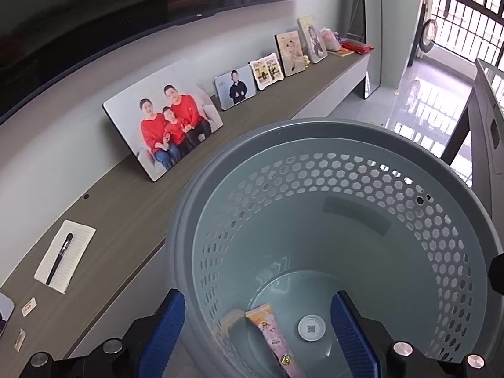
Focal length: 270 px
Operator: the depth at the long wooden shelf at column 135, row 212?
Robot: 59.2 centimeters.
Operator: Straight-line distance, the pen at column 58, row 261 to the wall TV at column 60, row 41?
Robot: 48.6 centimeters.
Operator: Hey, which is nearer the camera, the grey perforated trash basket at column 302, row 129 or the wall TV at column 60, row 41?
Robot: The grey perforated trash basket.
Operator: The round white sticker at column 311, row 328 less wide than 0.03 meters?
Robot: No.
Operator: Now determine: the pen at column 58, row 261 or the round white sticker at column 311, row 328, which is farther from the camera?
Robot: The pen.
